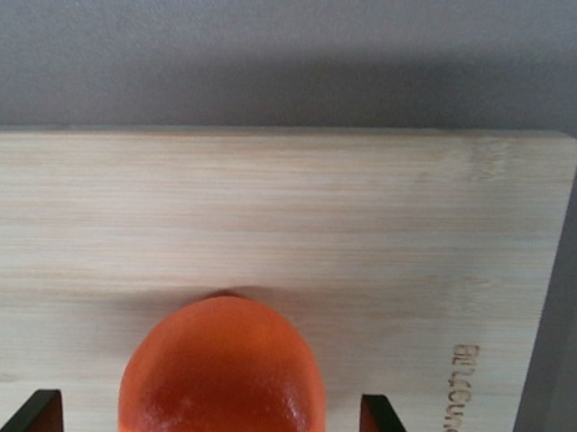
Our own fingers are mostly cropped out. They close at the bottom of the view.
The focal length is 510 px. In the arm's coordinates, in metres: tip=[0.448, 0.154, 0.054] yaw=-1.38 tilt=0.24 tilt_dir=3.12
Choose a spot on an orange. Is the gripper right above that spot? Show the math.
Orange: at (220, 401)
Where the gripper would land: (212, 421)
Gap right in the image ≈ 0.003 m
Gap up in the image ≈ 0.011 m
Image right, in the arm's axes = (cos(yaw), sin(yaw)) = (cos(-1.38), sin(-1.38)) = (0.190, -0.982)
Image up, in the arm's axes = (-sin(yaw), cos(yaw)) = (0.982, 0.190)
Move = gap right · image right + gap up · image up = 0.003 · (0.190, -0.982) + 0.011 · (0.982, 0.190) = (0.011, -0.001) m
New position = tip + move = (0.448, 0.154) + (0.011, -0.001) = (0.459, 0.153) m
Distance to move = √(0.011² + (-0.001)²) = 0.011 m
Lined up (within 0.02 m)? 0.011 < 0.02, so yes
